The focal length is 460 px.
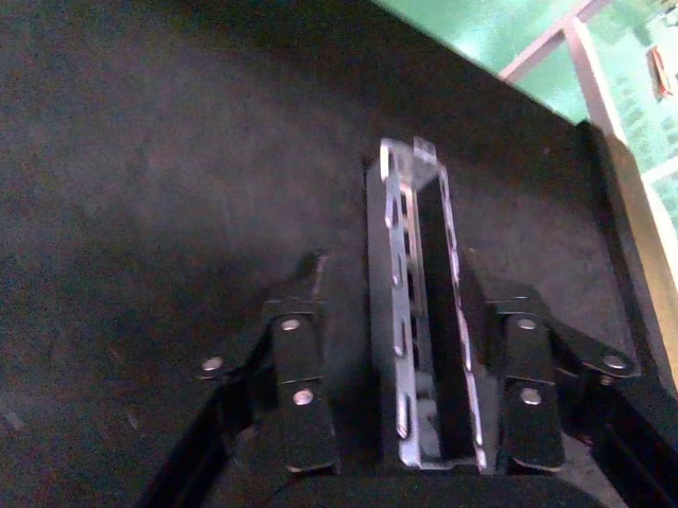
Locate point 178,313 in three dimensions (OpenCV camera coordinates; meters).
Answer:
(-0.047, 0.018, 0.140)

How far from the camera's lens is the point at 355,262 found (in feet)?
0.61

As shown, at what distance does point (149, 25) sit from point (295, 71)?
60mm

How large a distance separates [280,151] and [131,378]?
3.91 inches

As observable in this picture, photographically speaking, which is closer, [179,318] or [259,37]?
[179,318]

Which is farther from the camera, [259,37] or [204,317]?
[259,37]

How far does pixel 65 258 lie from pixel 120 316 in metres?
0.02

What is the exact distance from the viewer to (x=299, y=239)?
175 millimetres

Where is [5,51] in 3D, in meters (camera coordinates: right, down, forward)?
(-0.096, -0.059, 0.140)

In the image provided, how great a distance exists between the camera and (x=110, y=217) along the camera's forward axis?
13.9 centimetres

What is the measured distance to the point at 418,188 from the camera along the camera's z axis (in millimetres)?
219

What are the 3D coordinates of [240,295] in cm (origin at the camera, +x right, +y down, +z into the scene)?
(-3.2, 1.4, 15.3)

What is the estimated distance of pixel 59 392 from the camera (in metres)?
0.12

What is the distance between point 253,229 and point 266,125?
47mm

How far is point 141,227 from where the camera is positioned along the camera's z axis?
0.14 meters

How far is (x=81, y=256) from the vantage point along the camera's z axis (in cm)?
13.1

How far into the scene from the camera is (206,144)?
0.545 ft

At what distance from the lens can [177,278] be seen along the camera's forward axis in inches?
5.66

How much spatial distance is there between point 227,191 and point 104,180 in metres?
0.04

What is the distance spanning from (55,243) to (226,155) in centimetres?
6.3

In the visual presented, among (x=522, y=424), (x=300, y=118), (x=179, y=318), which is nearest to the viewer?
(x=522, y=424)

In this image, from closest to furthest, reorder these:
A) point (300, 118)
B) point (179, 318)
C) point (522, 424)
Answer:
1. point (522, 424)
2. point (179, 318)
3. point (300, 118)
